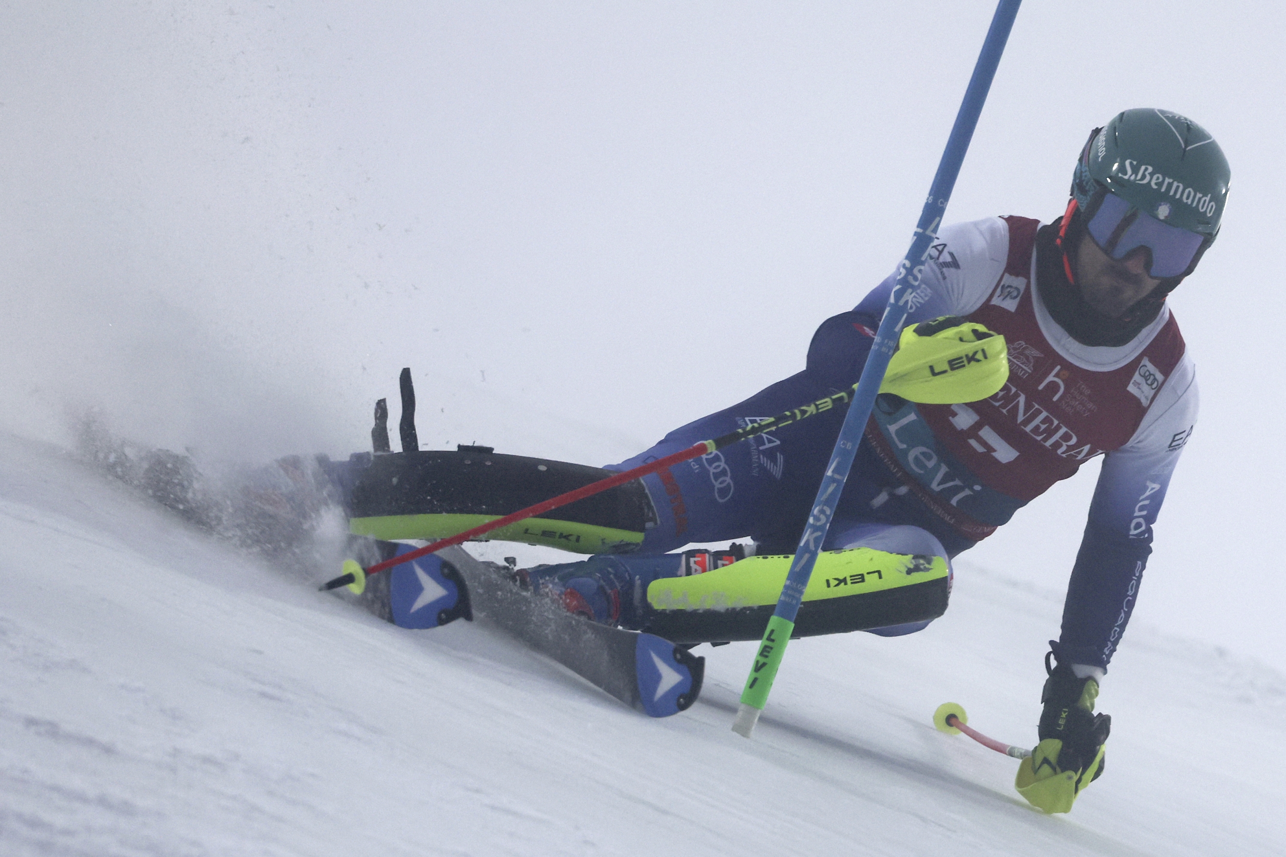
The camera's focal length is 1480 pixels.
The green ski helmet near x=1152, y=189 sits 92 inches from the camera.
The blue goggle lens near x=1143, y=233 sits 93 inches from the camera.
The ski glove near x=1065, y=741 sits 97 inches from the camera.
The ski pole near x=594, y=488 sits 88 inches from the camera.
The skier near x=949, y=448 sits 103 inches from the camera.
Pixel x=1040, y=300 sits 98 inches from the camera.
